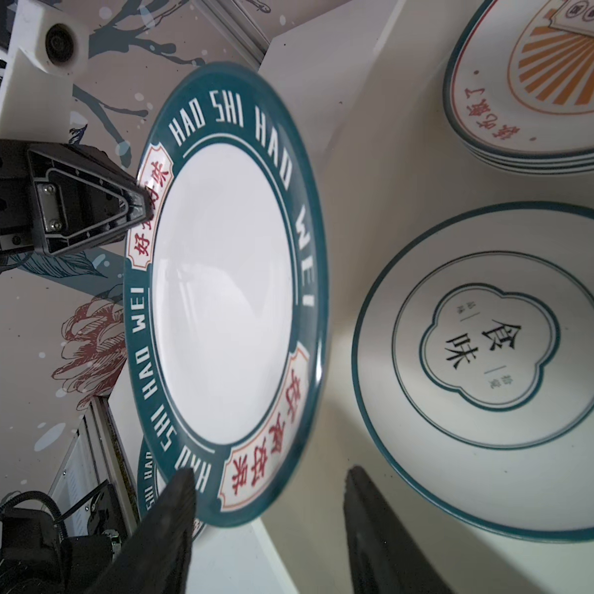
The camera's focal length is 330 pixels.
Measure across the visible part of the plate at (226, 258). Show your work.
Physical size: about 16.5 cm
Opposite edges: (222, 64), (229, 525)
Size in the image = sqrt((229 - 222)^2 + (525 - 64)^2) = 461 px
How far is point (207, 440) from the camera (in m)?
0.162
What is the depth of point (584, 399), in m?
0.175
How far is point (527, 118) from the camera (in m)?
0.221
